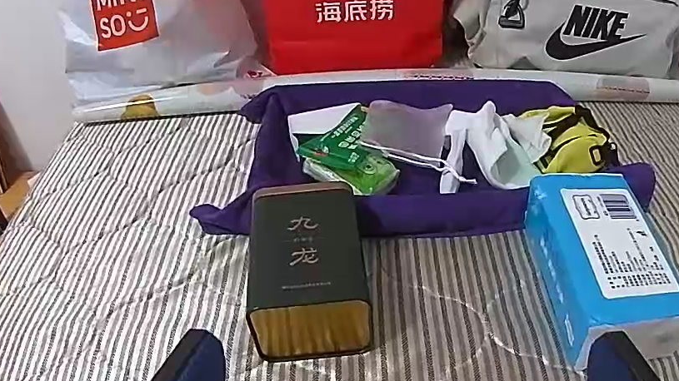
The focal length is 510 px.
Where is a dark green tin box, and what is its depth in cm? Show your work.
Position in the image: (308, 270)
Edges: (246, 280), (364, 264)
Apparent size = √((364 − 246)² + (280 − 264)²) = 119 px
Physical size ≈ 7.8 cm
Distance = focal length × physical size ÷ apparent size = 510 × 7.8 ÷ 119 = 33.4 cm
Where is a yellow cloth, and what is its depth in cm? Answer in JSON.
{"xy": [570, 137], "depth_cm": 47.7}
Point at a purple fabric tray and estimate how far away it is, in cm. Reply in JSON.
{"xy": [432, 211], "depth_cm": 42.6}
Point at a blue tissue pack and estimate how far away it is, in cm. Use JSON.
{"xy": [606, 261], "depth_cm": 34.2}
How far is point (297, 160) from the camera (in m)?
0.513
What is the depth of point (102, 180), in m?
0.492
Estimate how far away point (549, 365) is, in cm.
34.4
